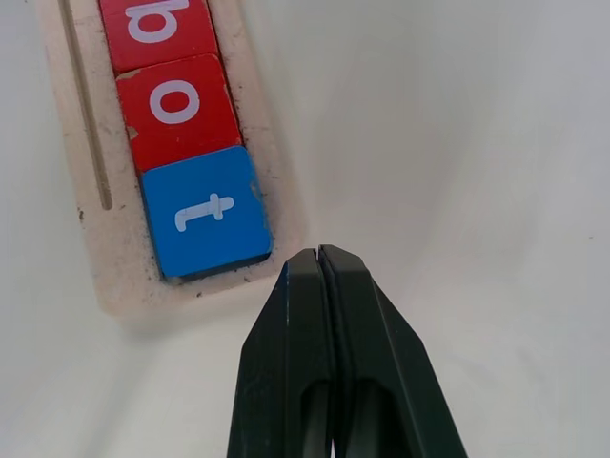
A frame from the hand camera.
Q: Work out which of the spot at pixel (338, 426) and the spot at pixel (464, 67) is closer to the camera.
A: the spot at pixel (338, 426)
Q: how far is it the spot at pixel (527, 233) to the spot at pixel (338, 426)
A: 104 mm
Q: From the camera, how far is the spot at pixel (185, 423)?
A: 116 mm
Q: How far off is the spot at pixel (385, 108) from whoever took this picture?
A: 133 mm
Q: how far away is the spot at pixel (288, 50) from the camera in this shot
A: 134 mm
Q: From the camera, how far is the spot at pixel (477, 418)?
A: 121 mm
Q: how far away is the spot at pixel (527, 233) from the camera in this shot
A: 130 mm
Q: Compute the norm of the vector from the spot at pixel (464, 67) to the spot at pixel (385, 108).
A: 35 mm
